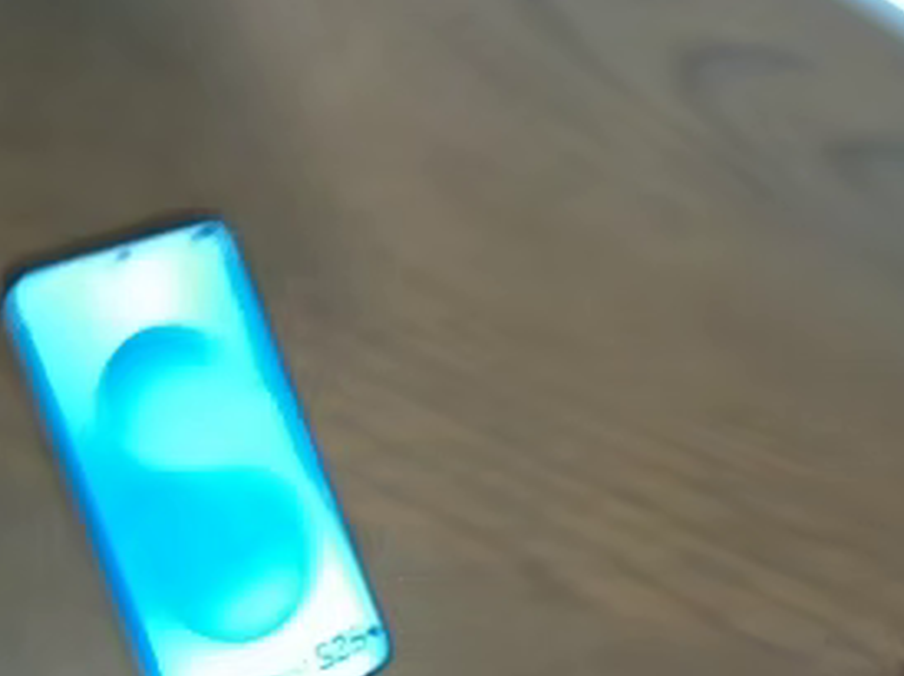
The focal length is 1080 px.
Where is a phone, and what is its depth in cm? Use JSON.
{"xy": [133, 314], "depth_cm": 32.7}
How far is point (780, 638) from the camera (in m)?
0.454
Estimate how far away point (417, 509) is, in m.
0.376
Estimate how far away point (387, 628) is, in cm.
35.7
